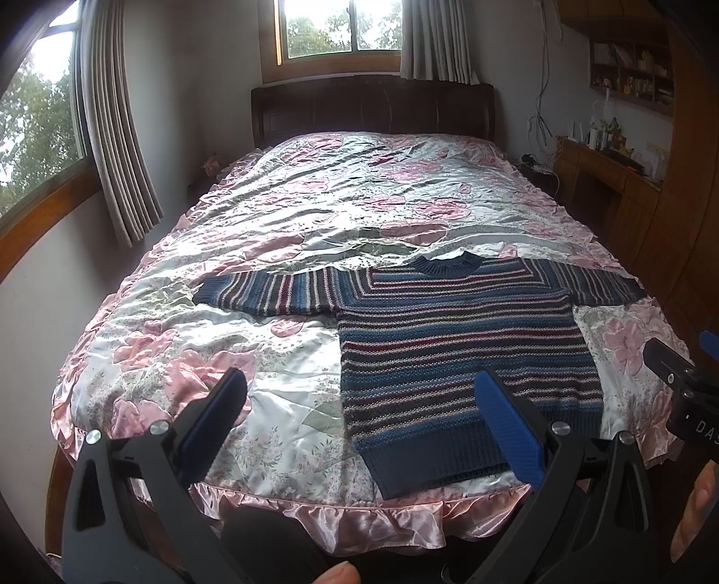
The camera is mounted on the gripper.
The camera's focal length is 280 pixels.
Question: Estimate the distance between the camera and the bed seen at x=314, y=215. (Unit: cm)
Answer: 93.5

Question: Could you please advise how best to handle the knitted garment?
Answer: Grip it gently, without stretching the knit.

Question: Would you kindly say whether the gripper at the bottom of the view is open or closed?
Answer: The gripper is open, with its jaws spread apart.

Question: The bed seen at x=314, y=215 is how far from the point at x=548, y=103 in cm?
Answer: 222.4

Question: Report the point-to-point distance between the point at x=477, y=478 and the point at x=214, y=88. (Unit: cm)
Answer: 256.4

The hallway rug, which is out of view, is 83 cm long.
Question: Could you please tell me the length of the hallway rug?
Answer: The hallway rug is 83 cm long.

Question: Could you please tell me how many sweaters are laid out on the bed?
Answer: One sweater

